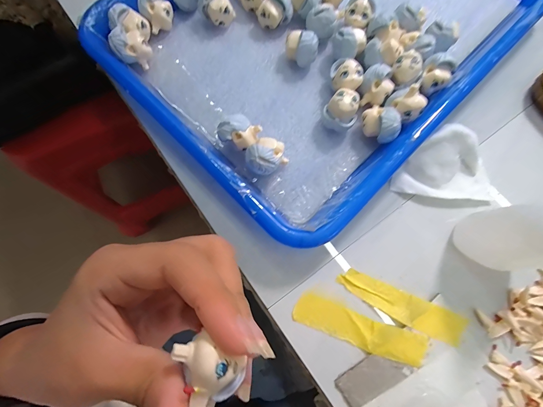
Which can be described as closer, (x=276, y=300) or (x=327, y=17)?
(x=276, y=300)

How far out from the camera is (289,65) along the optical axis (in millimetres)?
215

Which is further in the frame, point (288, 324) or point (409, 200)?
point (409, 200)

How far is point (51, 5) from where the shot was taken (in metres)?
0.518

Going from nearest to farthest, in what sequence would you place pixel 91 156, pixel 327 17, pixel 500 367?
pixel 500 367
pixel 327 17
pixel 91 156

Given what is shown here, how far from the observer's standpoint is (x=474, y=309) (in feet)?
0.586

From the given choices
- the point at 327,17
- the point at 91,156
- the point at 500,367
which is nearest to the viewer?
the point at 500,367

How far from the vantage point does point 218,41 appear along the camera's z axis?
0.220 metres

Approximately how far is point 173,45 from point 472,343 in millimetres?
307

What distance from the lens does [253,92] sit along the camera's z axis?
0.206 metres

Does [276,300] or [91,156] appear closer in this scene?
[276,300]

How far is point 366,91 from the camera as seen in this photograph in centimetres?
19.8

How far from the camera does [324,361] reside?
0.173 m

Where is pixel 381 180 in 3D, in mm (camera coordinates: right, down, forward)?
(71, -14, 172)

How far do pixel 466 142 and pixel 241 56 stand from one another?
18.2 cm

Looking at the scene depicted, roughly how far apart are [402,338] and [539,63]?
0.259 m

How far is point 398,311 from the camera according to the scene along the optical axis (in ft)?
0.582

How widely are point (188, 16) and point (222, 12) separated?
0.037 m

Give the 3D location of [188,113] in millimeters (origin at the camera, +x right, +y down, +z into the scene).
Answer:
(-63, -69, 204)

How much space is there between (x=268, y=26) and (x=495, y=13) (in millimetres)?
199

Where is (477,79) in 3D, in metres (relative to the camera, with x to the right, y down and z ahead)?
(0.148, -0.089, 0.192)

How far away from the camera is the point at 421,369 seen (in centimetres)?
16.7

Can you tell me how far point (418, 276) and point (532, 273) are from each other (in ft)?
0.267
